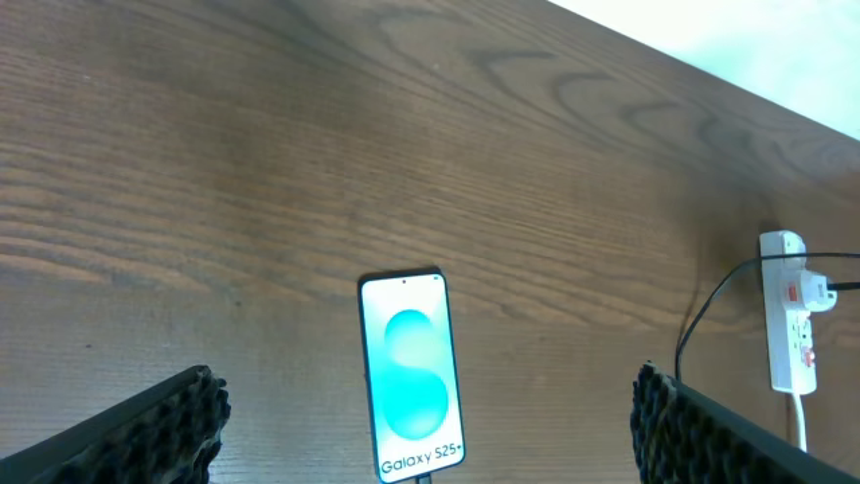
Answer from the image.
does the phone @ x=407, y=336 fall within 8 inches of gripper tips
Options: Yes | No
No
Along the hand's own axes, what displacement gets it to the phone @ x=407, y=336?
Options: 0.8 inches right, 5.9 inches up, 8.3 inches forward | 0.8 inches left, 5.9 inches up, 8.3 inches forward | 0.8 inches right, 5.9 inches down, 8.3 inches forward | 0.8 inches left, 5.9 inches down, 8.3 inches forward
0.8 inches left, 5.9 inches down, 8.3 inches forward
